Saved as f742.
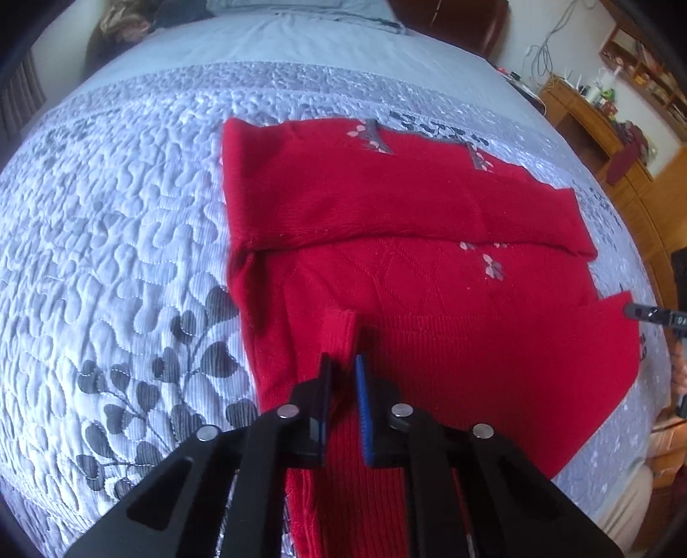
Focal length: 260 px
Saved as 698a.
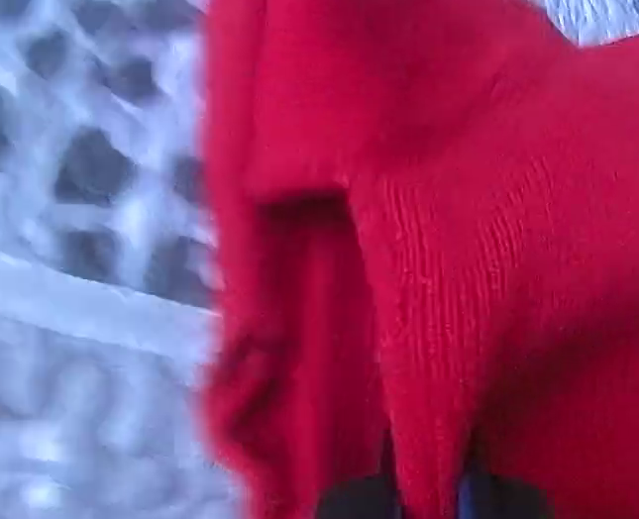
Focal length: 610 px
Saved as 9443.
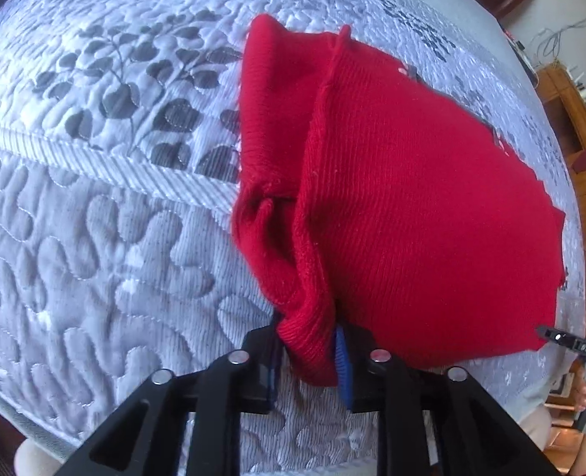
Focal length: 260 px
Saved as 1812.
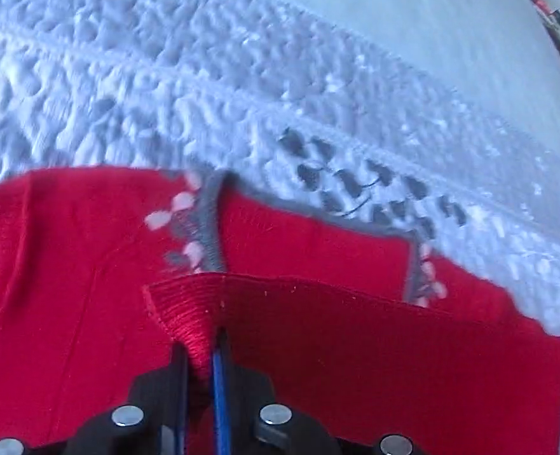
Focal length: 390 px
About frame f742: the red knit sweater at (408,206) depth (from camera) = 216 millimeters
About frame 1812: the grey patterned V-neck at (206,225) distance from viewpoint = 227 millimeters
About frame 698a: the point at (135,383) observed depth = 165 millimeters
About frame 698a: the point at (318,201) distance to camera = 170 millimeters
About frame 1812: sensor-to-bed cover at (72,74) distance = 226 millimeters
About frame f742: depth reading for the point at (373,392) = 89 millimeters
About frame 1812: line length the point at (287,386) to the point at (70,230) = 139 millimeters
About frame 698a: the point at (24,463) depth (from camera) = 143 millimeters
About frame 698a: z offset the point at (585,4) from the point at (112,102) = 167 millimeters
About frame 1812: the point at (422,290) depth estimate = 281 millimeters
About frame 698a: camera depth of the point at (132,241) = 178 millimeters
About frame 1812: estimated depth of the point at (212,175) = 238 millimeters
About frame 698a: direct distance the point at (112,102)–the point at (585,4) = 319 millimeters
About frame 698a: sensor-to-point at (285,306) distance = 167 millimeters
